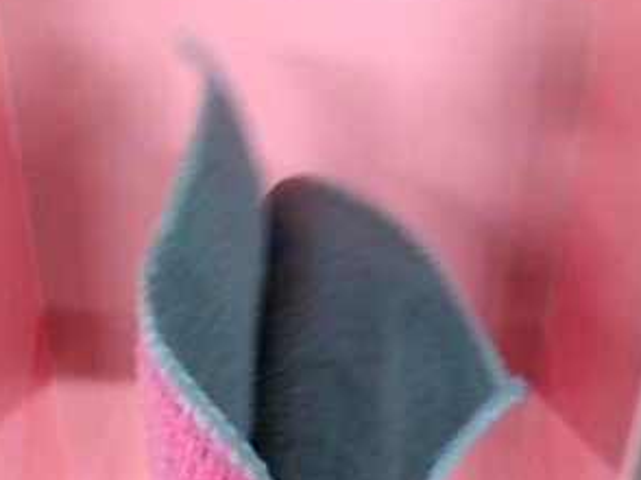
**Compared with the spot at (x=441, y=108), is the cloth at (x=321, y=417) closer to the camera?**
yes

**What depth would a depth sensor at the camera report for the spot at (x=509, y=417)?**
roughly 15.6 in

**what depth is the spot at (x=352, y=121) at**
roughly 13.5 in

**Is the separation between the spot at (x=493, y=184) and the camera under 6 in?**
no

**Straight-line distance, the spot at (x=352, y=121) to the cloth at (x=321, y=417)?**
roughly 6.9 in

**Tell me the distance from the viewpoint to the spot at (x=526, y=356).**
roughly 15.1 in

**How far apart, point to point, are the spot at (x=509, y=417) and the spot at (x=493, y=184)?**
roughly 4.7 in

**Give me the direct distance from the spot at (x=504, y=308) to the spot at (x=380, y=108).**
roughly 4.2 in

